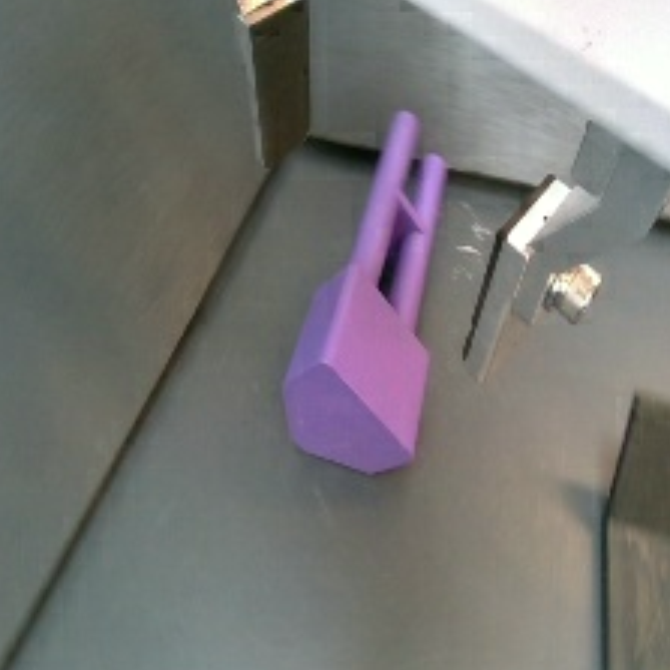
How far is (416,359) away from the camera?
20.5 cm

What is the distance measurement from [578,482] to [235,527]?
0.489ft

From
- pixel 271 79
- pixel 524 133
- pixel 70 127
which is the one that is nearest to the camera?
pixel 271 79

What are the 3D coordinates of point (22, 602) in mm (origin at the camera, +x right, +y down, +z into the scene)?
(-119, 76, 180)

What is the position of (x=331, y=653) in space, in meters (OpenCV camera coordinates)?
(-0.001, 0.090, 0.177)

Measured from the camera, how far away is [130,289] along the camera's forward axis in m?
0.226

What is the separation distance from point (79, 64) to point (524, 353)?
242mm

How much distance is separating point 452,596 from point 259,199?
20.5cm

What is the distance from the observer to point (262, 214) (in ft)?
0.960

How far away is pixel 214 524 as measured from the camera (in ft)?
0.663

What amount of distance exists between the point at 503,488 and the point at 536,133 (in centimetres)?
16.5

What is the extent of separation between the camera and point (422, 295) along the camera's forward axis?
0.843 ft

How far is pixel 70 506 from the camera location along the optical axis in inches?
7.69

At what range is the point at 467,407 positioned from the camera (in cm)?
22.3

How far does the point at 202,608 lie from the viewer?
186 mm

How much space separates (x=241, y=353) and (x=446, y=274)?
0.383 feet

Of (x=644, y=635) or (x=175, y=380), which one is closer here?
(x=644, y=635)

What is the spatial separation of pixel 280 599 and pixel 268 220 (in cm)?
16.8

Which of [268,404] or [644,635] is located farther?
[268,404]

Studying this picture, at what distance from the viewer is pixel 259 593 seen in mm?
188

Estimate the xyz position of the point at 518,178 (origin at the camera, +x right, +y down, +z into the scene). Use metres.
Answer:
(0.111, -0.071, 0.281)

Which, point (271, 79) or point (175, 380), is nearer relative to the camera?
point (271, 79)

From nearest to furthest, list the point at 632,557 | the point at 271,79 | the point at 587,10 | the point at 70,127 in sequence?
the point at 587,10
the point at 271,79
the point at 632,557
the point at 70,127
